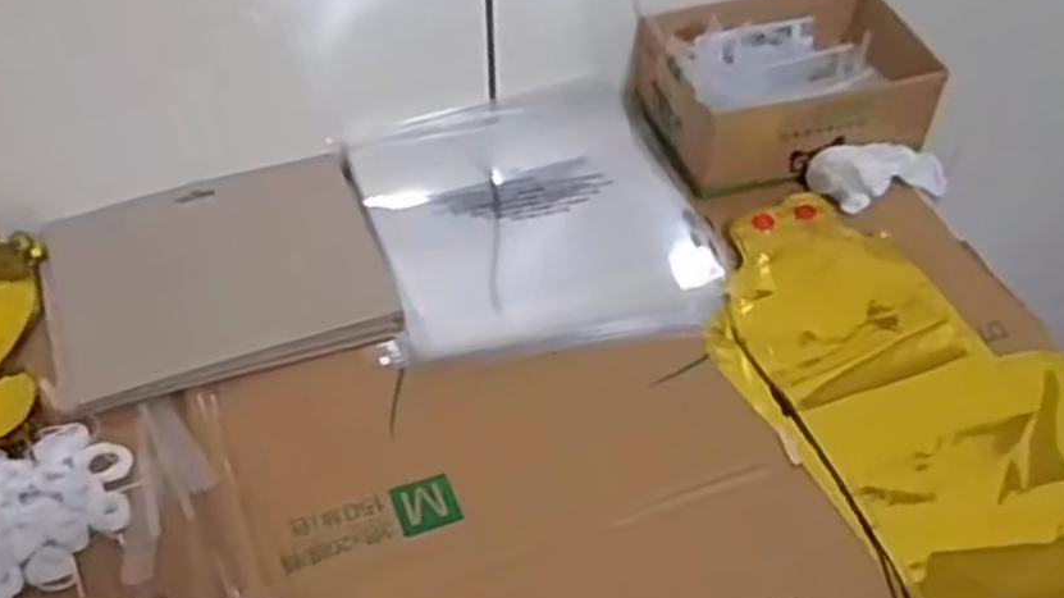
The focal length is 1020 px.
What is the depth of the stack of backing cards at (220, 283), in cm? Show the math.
Endpoints: (46, 334), (380, 248)
True size ≈ 21.7 cm
Size in the image = √((380 - 46)² + (334 - 248)²) = 345 px
Distance = focal length × true size / size in the image = 1020 × 21.7 / 345 = 64.2 cm
